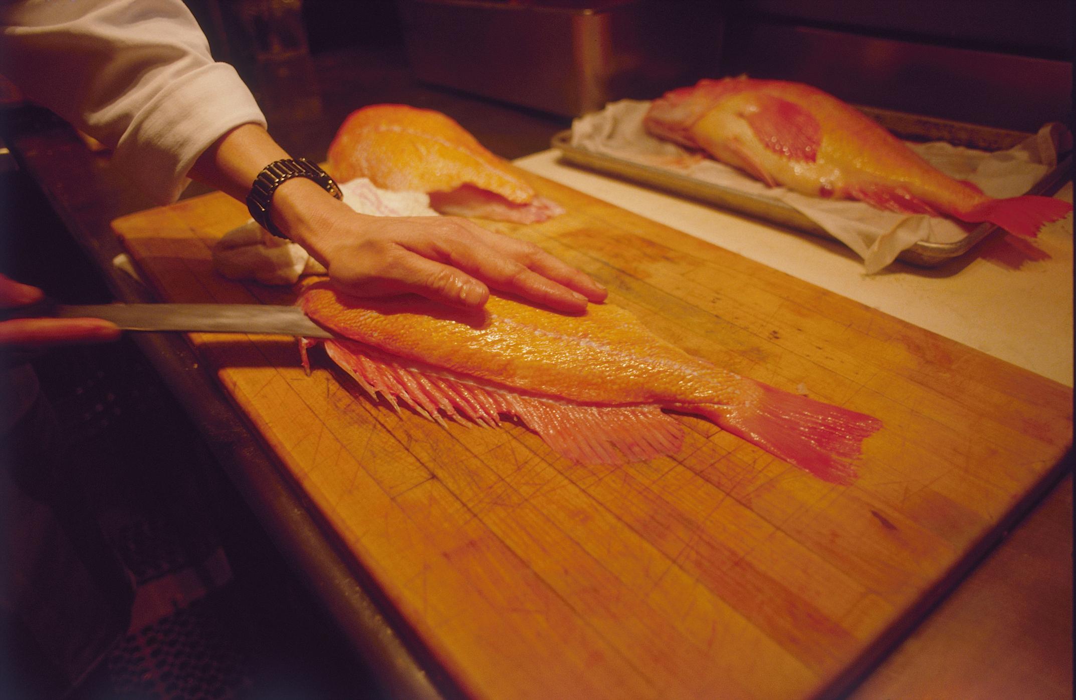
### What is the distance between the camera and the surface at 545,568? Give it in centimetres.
Its depth is about 30.9 centimetres.

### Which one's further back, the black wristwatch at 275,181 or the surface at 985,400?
the black wristwatch at 275,181

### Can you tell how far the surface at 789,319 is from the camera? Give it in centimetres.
Depth: 44.6 centimetres.

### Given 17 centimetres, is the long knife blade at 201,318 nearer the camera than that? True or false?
false

